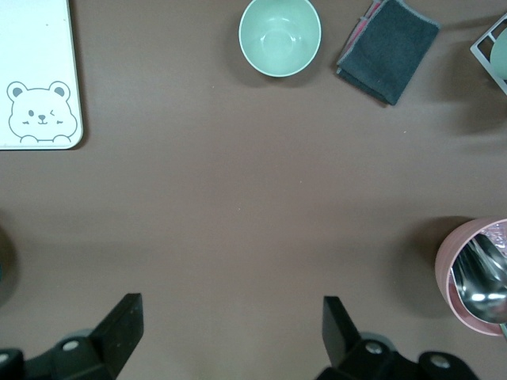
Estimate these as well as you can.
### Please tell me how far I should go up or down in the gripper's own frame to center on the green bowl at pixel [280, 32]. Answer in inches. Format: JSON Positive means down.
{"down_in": -10.6}

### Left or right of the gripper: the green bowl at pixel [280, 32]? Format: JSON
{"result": "right"}

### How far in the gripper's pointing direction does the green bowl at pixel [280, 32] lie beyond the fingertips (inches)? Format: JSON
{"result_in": 13.6}

